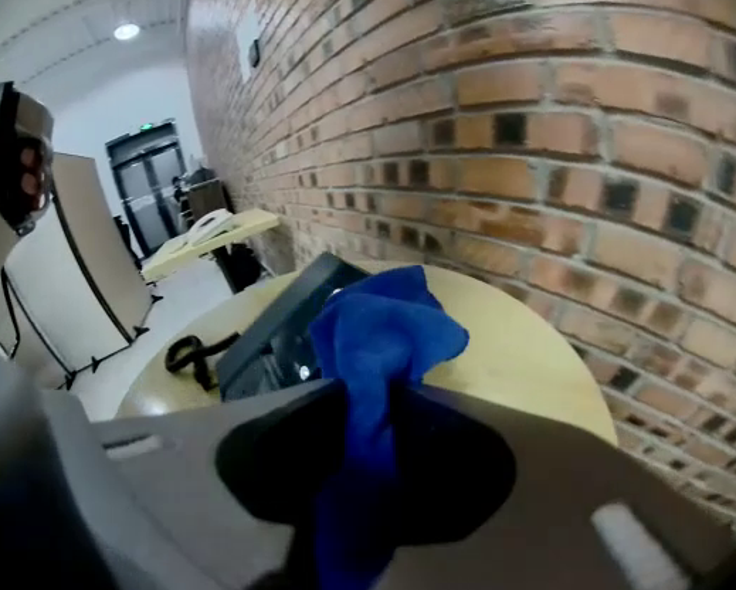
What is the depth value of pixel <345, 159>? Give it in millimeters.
roughly 442 mm

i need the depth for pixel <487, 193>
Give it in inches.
roughly 10.1 in

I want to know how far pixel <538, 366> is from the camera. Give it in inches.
roughly 7.3 in

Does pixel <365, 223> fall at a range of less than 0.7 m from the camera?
yes

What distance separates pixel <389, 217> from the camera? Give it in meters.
roughly 0.433 m

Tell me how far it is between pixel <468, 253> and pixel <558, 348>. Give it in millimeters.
roughly 197 mm

